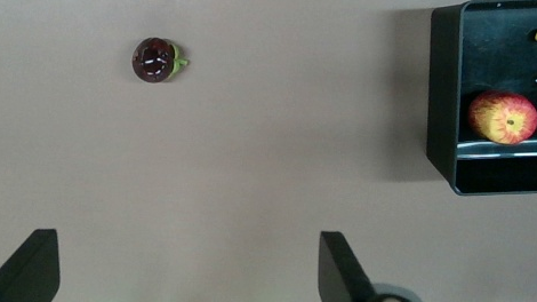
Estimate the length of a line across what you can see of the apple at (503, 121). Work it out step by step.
Actual size ≈ 6.9 cm
Opposite edges: (503, 90), (503, 143)
Size in pixels = 143 - 90 = 53 px
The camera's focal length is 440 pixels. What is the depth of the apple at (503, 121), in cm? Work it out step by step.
Distance = focal length × actual size / size in pixels = 440 × 6.9 / 53 = 57.3 cm
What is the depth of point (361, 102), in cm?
64.1
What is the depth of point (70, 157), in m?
0.68
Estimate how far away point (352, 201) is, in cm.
66.9
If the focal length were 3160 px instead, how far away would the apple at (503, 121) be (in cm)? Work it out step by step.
Distance = focal length × actual size / size in pixels = 3160 × 6.9 / 53 = 411.4 cm
